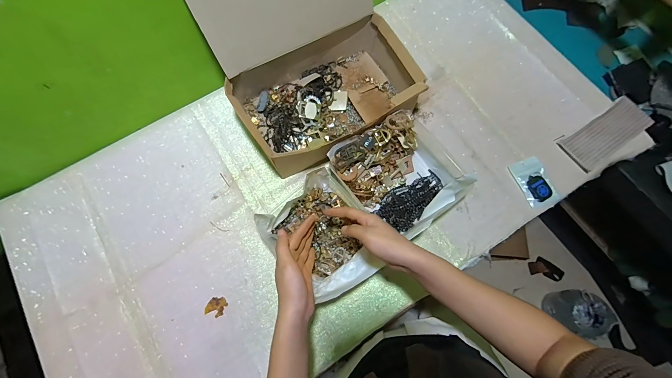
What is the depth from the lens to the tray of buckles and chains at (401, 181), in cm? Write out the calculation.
Edge pixels: (335, 145), (421, 232)
True span parallel to the image plane ≈ 23.3 cm
Apparent span = √((421 - 335)² + (232 - 145)²) = 122 px
Focal length ≈ 290 px
Distance = focal length · true span / apparent span = 290 · 23.3 / 122 = 55.4 cm
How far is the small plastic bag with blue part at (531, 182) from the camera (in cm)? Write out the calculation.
Edge pixels: (522, 160), (548, 207)
True span parallel to the image plane ≈ 10.9 cm
Apparent span = √((548 - 522)² + (207 - 160)²) = 54 px
Distance = focal length · true span / apparent span = 290 · 10.9 / 54 = 58.5 cm
